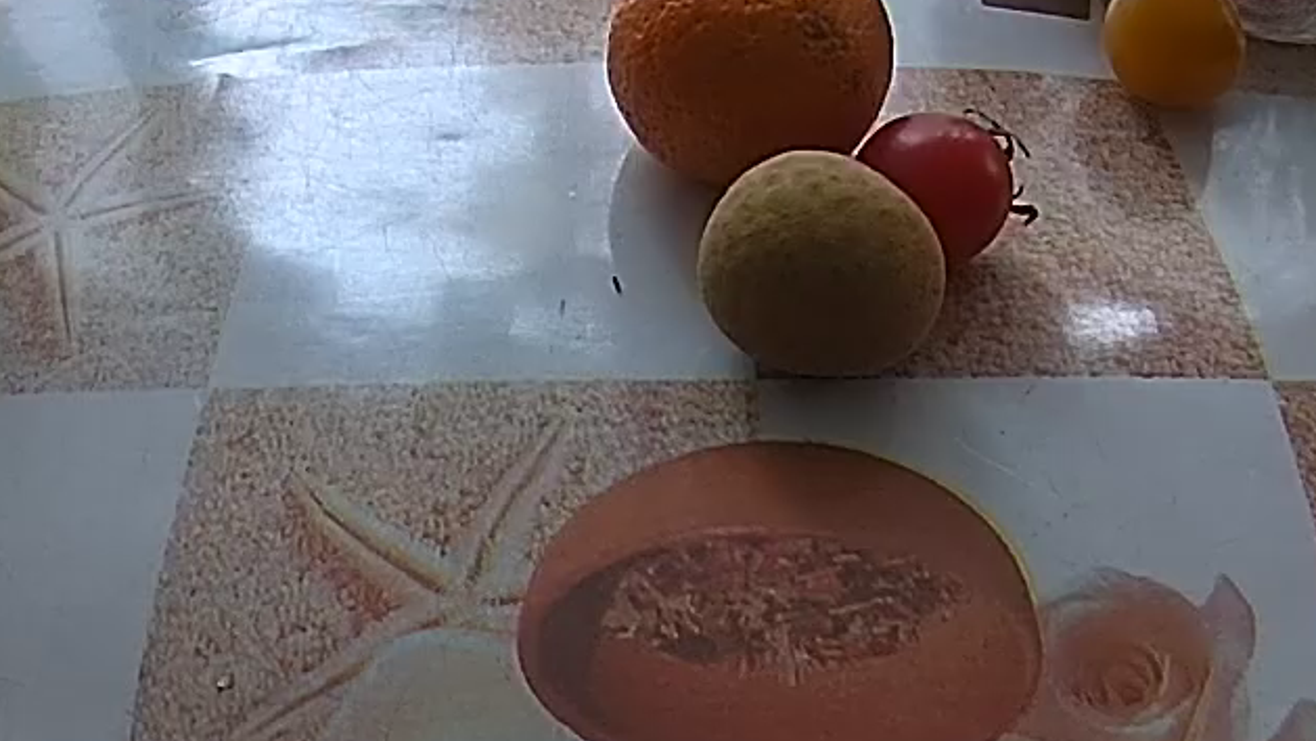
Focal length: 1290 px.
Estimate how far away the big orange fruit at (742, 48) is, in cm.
16.4
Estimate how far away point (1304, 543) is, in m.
0.136
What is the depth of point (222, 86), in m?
0.184
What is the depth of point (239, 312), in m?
0.156
